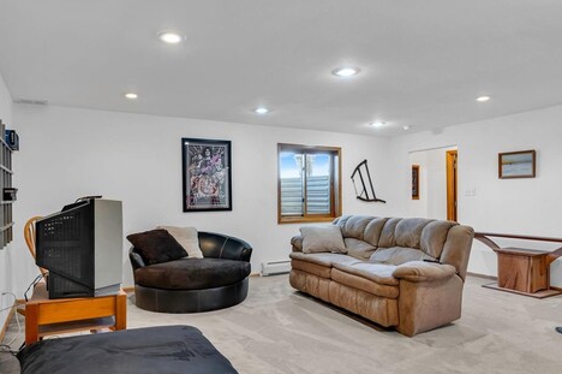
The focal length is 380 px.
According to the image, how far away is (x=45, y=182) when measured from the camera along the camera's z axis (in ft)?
14.5

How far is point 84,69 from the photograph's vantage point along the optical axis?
329 cm

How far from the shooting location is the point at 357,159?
7.04 metres

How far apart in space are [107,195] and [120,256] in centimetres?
280

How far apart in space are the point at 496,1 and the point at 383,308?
7.96 ft

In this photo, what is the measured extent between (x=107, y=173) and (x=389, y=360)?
390cm

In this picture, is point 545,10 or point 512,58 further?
point 512,58

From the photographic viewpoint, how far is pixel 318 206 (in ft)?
21.8

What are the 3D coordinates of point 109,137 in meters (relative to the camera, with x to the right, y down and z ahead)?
(-2.21, -0.63, 4.84)

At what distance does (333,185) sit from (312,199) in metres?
0.48

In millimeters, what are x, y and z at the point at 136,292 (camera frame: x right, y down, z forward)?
(-1618, 1182, 4126)

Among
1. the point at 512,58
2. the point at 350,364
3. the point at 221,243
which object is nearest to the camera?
the point at 350,364

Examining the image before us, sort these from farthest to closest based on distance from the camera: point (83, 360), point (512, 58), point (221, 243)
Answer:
point (221, 243) → point (512, 58) → point (83, 360)

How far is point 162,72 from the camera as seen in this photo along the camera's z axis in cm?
341

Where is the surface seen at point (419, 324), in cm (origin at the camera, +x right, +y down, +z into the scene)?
(120, 119, 331)

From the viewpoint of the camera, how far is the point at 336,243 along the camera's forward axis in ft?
15.9

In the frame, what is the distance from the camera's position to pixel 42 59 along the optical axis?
3.05 metres

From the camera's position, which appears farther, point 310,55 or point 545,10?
point 310,55

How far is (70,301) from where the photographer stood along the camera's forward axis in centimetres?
217

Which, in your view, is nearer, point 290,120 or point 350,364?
point 350,364

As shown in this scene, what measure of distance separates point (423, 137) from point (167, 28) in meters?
5.40

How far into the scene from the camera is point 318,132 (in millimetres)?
6608

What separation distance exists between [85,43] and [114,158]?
2.30 meters
